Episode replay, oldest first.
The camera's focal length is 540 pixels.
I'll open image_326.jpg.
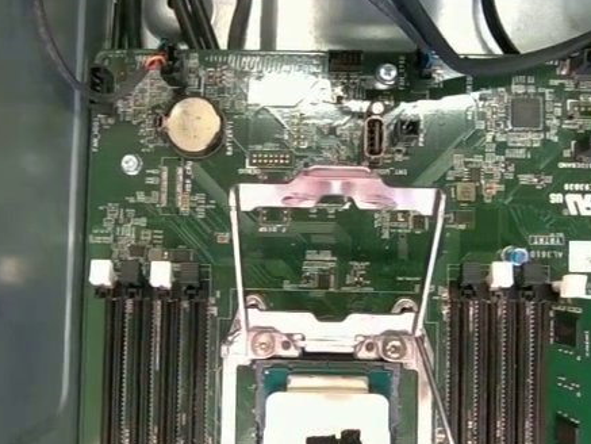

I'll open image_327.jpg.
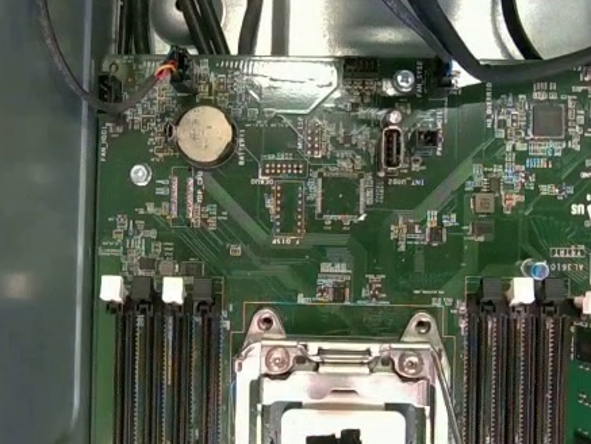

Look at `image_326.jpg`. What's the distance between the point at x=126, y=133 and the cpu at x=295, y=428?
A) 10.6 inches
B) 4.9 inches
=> B
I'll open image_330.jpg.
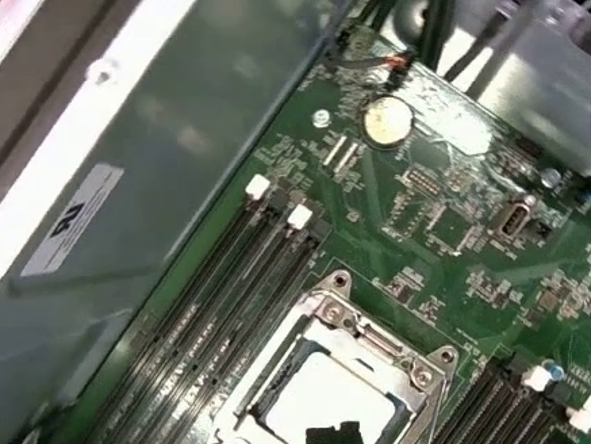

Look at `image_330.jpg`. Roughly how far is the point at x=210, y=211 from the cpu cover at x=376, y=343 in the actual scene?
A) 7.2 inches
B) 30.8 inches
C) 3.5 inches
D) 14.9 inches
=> C
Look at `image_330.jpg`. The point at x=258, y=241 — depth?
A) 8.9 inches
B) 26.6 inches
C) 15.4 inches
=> A
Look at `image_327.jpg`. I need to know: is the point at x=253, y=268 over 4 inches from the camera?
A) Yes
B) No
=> A
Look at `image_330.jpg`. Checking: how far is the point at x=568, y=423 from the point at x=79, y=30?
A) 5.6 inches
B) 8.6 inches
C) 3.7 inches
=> B
